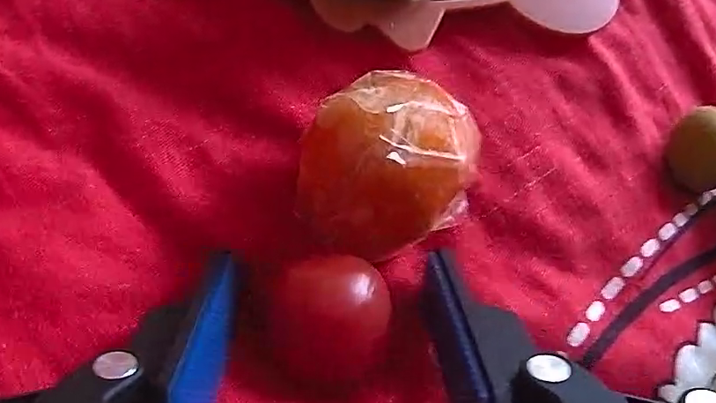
1. is the small red tomato at (329, 315) down or up from the plastic-wrapped orange at (387, 164) in the photo? select one
(A) down (B) up
A
2. Is the small red tomato at (329, 315) narrow enough to fit between gripper fingers that open to 3 inches?
(A) No (B) Yes
B
